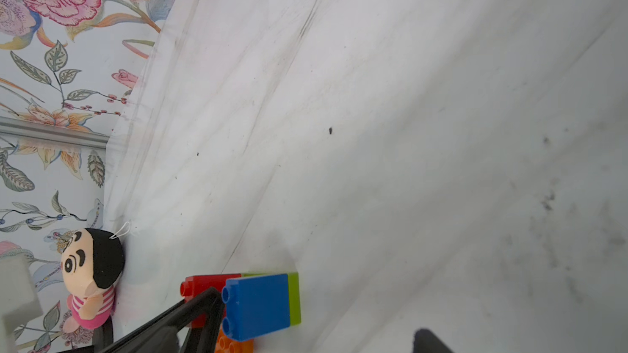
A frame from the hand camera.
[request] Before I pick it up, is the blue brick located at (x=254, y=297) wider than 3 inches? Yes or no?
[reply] no
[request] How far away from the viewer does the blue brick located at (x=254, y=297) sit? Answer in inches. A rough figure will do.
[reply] 6 inches
